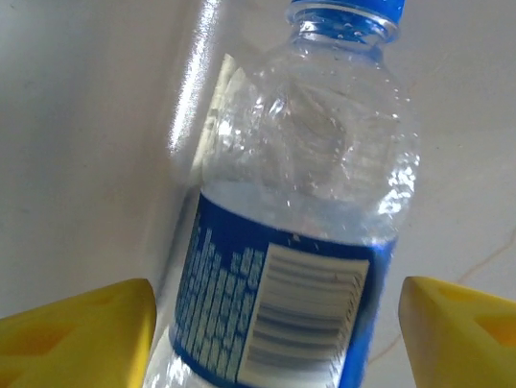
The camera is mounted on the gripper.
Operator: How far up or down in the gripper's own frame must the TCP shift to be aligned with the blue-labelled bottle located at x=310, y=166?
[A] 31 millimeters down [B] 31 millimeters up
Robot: [B]
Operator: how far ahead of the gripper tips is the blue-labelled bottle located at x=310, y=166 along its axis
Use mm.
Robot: 11 millimeters
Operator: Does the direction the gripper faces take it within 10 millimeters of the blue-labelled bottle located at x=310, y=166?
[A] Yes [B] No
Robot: [B]
